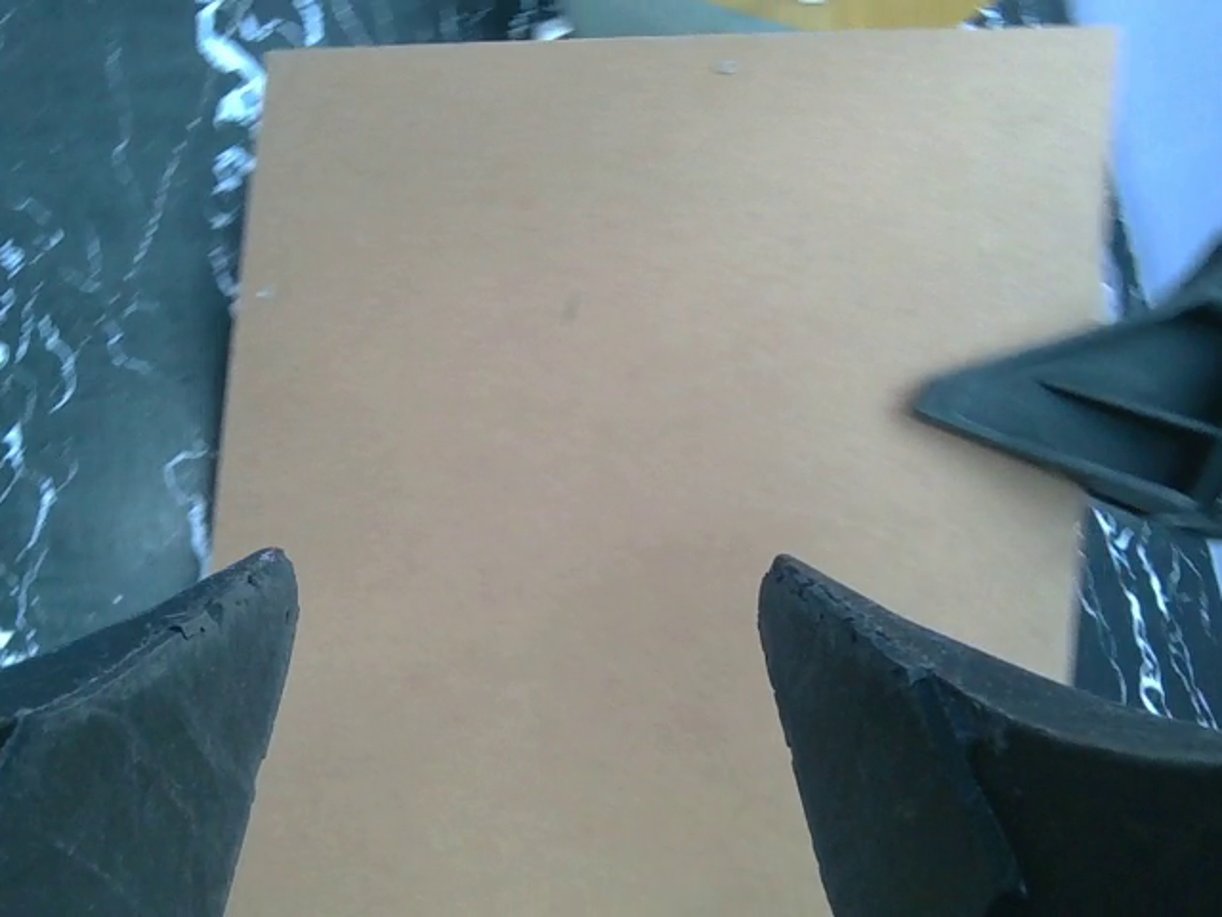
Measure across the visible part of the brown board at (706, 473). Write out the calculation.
Physical size ≈ 29.0 cm
Endpoints: (220, 473), (1035, 473)
Size in the image = 1035 − 220 = 815 px
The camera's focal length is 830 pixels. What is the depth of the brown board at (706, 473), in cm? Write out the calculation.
Depth = focal length × physical size ÷ size in the image = 830 × 29.0 ÷ 815 = 29.5 cm
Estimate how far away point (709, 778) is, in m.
0.275
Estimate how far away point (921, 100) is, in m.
0.269
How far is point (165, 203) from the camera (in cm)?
37.7
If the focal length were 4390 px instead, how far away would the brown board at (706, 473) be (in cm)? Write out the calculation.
Depth = focal length × physical size ÷ size in the image = 4390 × 29.0 ÷ 815 = 156.2 cm
